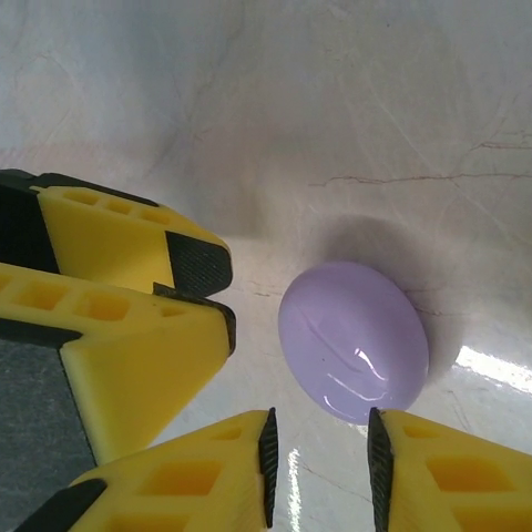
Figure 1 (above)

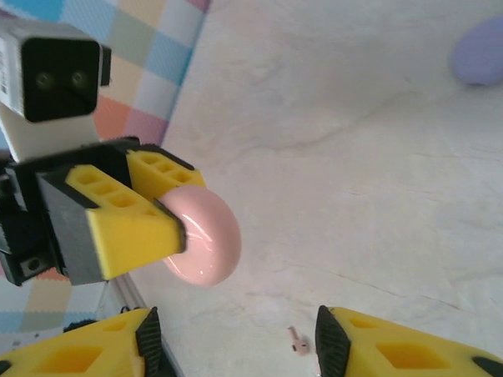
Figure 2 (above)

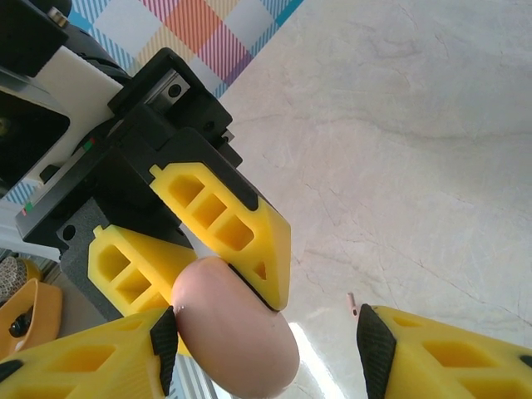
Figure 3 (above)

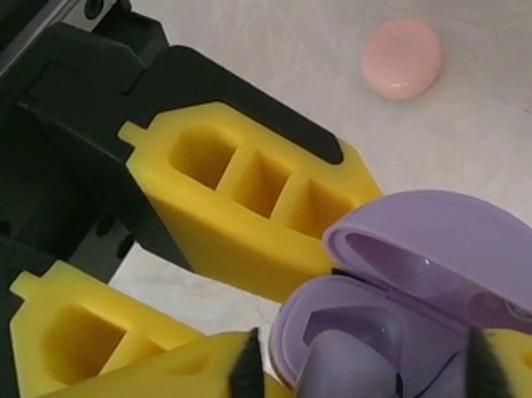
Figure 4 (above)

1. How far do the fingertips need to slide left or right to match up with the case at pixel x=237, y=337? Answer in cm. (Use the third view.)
left by 0.8 cm
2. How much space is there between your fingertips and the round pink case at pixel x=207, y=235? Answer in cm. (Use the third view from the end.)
5.2 cm
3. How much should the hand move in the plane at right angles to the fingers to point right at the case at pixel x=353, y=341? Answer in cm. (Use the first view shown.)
right by 0.9 cm and up by 0.4 cm
